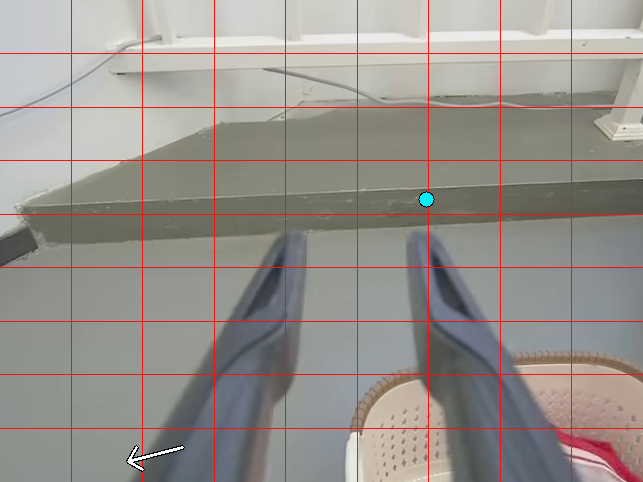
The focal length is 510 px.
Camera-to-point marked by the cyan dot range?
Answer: 77.2 cm.
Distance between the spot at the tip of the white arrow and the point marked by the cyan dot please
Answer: 52.0 cm.
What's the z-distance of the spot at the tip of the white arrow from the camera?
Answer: 53.6 cm.
